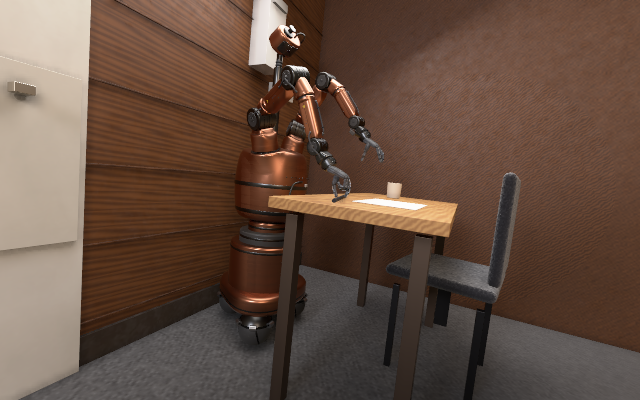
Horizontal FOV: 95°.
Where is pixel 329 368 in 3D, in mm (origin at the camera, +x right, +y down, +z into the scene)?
(44, 788, 1364)

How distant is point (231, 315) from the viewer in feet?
5.77

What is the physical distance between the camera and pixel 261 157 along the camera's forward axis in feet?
4.71

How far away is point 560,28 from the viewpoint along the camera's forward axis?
192.8cm

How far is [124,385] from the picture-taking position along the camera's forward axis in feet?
3.74

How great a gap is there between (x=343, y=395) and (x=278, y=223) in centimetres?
84.7

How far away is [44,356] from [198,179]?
3.144 ft

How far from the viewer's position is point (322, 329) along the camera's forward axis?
170.3cm

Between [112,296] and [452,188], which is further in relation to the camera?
[452,188]

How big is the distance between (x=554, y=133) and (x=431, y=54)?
1037 mm

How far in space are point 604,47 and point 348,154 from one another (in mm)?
1807

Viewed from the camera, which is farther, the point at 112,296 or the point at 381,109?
the point at 381,109

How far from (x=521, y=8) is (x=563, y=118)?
81.9cm

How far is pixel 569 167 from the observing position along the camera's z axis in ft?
6.33

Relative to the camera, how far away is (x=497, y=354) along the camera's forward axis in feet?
5.34

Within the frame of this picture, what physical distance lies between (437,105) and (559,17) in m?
0.89

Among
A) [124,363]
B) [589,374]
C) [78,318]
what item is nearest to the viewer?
[78,318]

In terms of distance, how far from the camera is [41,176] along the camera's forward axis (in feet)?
3.27

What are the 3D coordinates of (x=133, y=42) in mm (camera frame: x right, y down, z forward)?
(-801, -676, 1251)

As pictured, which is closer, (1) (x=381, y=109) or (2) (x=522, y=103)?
(2) (x=522, y=103)

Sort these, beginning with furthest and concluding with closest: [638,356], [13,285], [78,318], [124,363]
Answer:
[638,356]
[124,363]
[78,318]
[13,285]

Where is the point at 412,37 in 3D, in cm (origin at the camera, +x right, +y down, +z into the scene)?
(74.2, -130.4, 233.9)

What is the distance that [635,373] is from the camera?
5.179ft
